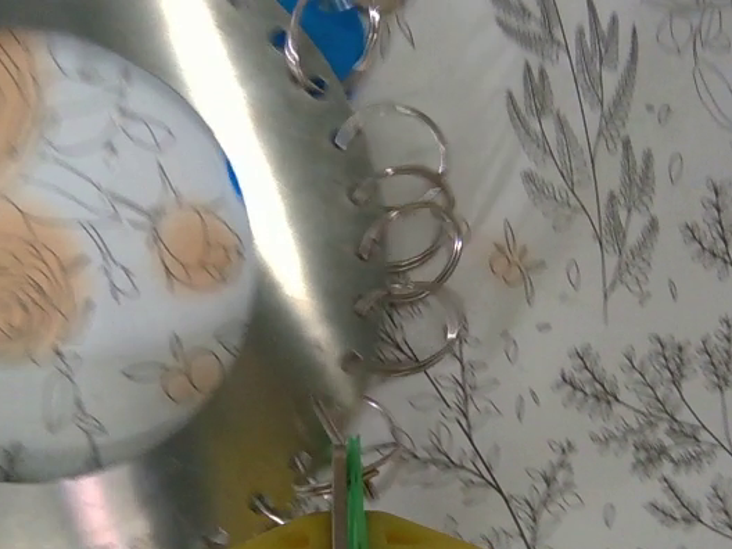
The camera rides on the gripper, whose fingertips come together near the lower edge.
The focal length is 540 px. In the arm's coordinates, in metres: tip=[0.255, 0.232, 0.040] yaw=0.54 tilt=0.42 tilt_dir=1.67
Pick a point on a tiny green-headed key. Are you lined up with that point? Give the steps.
Tiny green-headed key: pixel (350, 485)
Where the gripper would land: (321, 484)
Error right in the picture: about -0.002 m
Error up in the picture: about 0.015 m
Picture right, in the arm's axes = (cos(yaw), sin(yaw)) = (cos(0.54), sin(0.54)) = (0.858, 0.514)
Picture up, in the arm's axes = (-sin(yaw), cos(yaw)) = (-0.514, 0.858)
Move = error right * picture right + error up * picture up = -0.002 * (0.858, 0.514) + 0.015 * (-0.514, 0.858) = (-0.009, 0.012) m
Target = tip + move = (0.255, 0.232) + (-0.009, 0.012) = (0.246, 0.244) m
Distance to move = sqrt((-0.009)^2 + 0.012^2) = 0.015 m
Lined up (within 0.02 m)? 0.015 < 0.02, so yes
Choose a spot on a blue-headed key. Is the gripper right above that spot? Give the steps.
Blue-headed key: pixel (325, 28)
Where the gripper would land: (321, 484)
Error right in the picture: about 0.003 m
Error up in the picture: about 0.098 m
Picture right, in the arm's axes = (cos(yaw), sin(yaw)) = (cos(0.54), sin(0.54)) = (0.858, 0.514)
Picture up, in the arm's axes = (-sin(yaw), cos(yaw)) = (-0.514, 0.858)
Move = error right * picture right + error up * picture up = 0.003 * (0.858, 0.514) + 0.098 * (-0.514, 0.858) = (-0.048, 0.086) m
Target = tip + move = (0.255, 0.232) + (-0.048, 0.086) = (0.207, 0.318) m
Distance to move = sqrt((-0.048)^2 + 0.086^2) = 0.098 m
Lined up (within 0.02 m)? 0.098 >= 0.02, so no
